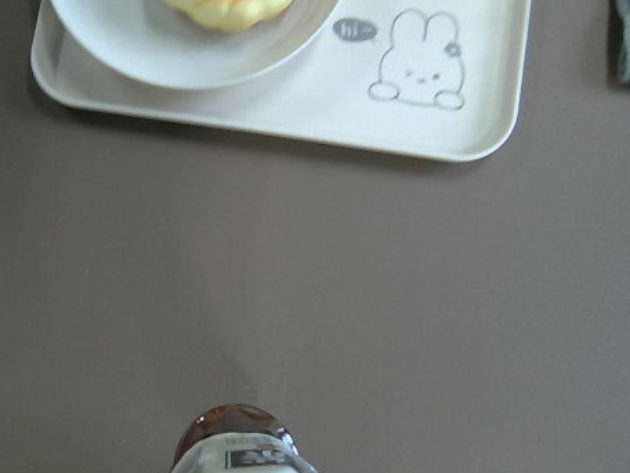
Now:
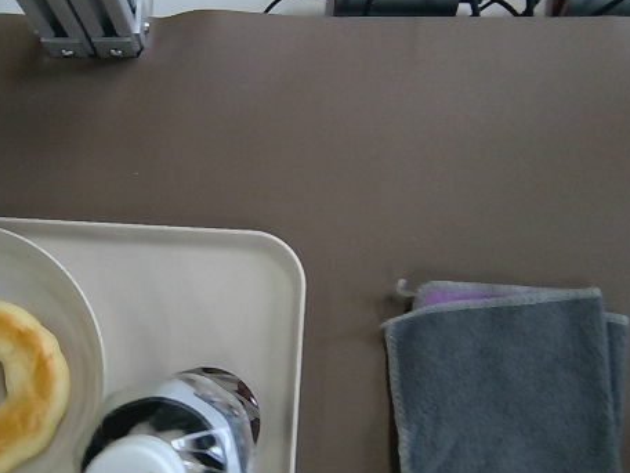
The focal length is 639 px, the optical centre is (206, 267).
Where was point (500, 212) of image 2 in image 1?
out of view
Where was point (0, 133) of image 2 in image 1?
out of view
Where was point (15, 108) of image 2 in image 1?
out of view
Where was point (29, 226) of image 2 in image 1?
out of view
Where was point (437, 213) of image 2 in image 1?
out of view
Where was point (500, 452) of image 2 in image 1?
out of view
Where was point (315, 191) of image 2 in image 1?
out of view
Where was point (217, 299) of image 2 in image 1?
out of view
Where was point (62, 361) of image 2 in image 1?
out of view
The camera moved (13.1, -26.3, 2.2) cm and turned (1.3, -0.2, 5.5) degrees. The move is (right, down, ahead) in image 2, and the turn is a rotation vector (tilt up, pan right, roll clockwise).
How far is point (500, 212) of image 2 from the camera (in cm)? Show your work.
In image 1: out of view, so can't triangulate
Estimated depth ≈ 39.1 cm
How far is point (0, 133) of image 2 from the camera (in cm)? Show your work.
In image 1: out of view, so can't triangulate
Estimated depth ≈ 42.7 cm
